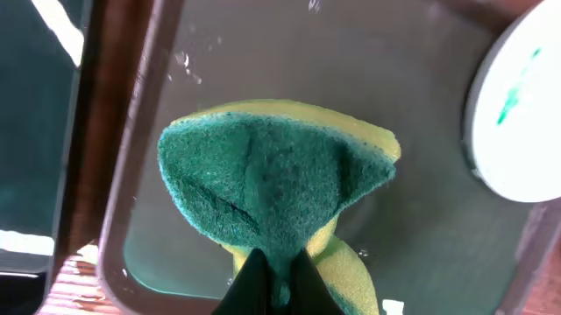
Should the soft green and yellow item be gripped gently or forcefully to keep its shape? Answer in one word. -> Gently
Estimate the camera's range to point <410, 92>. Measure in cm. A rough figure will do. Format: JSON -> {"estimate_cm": 23}
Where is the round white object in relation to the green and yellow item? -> The round white object is to the right of the green and yellow item.
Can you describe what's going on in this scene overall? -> Dark gripper fingers at the bottom edge are at a soft, bent piece of material that is green on one side and yellow on the other. Behind it is a dark grey surface with a brownish rim and some pale markings. Part of a round white object shows on the right, and a dark panel with a brown edge is on the left.
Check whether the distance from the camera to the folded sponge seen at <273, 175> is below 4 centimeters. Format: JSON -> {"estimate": false}
